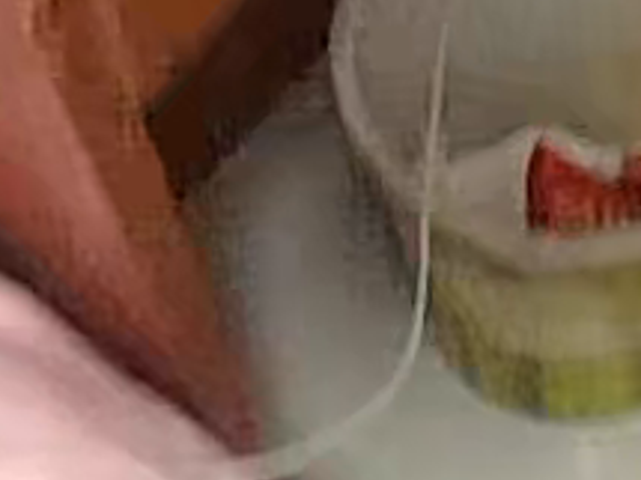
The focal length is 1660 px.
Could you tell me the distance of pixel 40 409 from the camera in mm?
580

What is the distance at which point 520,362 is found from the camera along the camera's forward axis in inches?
36.92

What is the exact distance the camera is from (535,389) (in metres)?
0.960

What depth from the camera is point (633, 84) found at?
102.6 cm

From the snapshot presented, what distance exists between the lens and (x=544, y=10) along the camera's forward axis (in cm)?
99.4

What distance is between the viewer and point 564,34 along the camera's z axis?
1007mm

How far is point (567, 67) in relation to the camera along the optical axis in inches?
40.10

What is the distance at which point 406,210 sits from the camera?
93.2 centimetres

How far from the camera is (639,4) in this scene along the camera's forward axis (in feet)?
3.249
